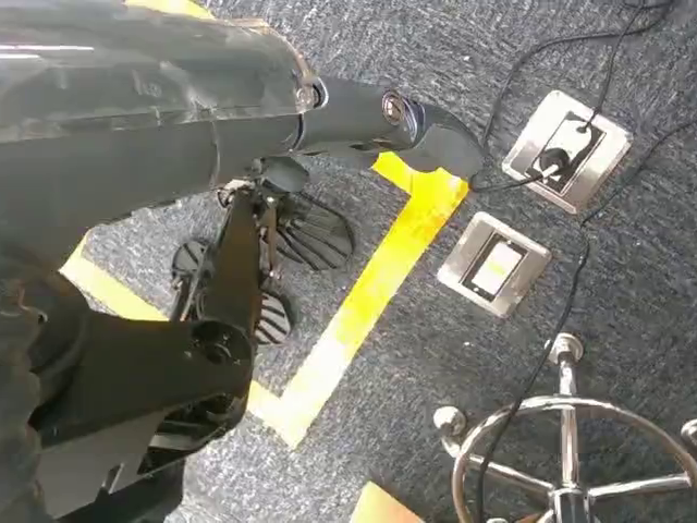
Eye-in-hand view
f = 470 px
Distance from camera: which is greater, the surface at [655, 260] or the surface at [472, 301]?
For the surface at [655, 260] versus the surface at [472, 301], the deeper object is the surface at [472, 301].

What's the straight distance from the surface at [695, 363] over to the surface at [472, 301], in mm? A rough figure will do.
The surface at [695, 363] and the surface at [472, 301] are 273 mm apart.

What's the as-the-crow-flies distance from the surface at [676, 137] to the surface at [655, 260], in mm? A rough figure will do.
distance from the surface at [676, 137] to the surface at [655, 260] is roughly 140 mm

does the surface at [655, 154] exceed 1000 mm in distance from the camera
no

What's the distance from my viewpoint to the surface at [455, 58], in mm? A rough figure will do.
By my estimate, the surface at [455, 58] is 560 mm from the camera.

